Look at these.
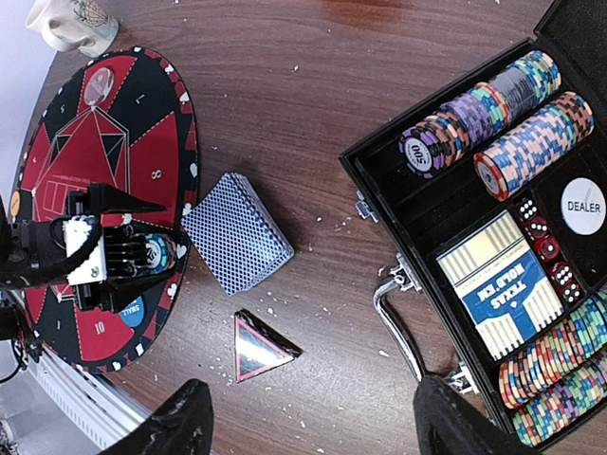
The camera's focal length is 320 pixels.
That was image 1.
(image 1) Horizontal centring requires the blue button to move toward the right.
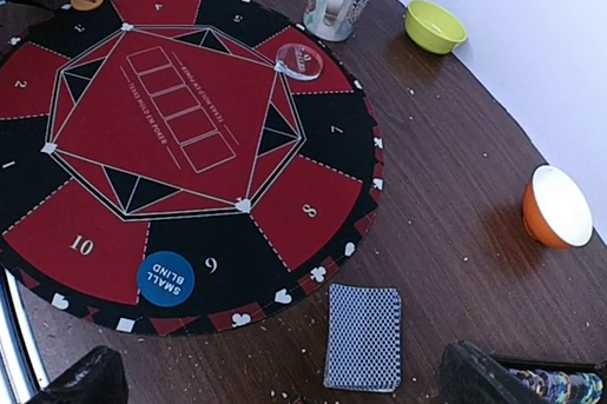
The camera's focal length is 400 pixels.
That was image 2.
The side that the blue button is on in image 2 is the left.
